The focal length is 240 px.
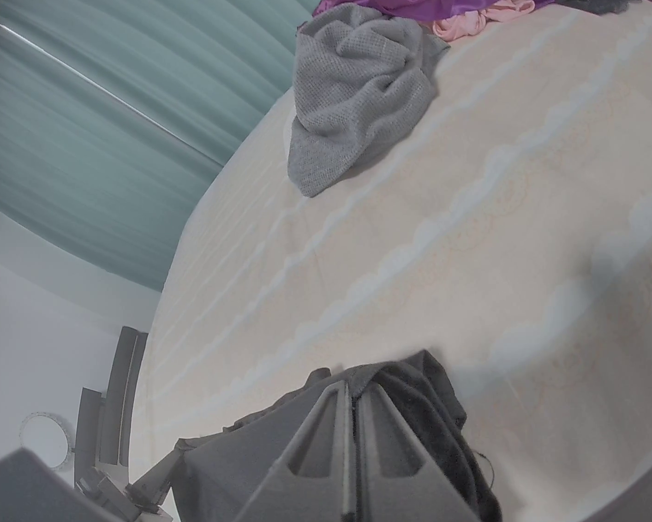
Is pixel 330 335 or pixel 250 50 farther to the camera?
pixel 250 50

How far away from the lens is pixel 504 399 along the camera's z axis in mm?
72

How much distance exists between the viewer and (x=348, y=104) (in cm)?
16.4

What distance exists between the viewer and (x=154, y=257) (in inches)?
74.48

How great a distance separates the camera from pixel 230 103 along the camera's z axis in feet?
3.80

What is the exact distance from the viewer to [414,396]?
3.30 inches

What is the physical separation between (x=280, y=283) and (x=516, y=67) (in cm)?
28.1

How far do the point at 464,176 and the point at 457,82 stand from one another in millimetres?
119

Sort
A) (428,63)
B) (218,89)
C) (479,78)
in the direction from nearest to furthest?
1. (479,78)
2. (428,63)
3. (218,89)

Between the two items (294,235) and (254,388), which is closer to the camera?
(254,388)

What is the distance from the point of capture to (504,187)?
0.341 feet

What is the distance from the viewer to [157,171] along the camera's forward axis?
4.456 feet

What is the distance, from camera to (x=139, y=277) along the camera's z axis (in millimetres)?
2026

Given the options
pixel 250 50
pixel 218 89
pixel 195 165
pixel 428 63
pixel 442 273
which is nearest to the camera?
pixel 442 273

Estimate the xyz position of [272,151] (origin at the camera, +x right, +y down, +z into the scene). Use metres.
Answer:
(-0.118, -0.233, 0.484)

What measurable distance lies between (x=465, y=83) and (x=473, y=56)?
0.05m

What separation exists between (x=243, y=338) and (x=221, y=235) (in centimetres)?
31.3

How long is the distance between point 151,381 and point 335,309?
2.169 feet

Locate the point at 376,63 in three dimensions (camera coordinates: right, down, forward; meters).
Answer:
(0.038, -0.163, 0.160)

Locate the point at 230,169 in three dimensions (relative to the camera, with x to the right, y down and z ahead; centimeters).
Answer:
(-37.7, -35.3, 87.2)

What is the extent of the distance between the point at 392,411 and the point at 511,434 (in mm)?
54

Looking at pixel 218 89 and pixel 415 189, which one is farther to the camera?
pixel 218 89

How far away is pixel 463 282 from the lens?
0.10m
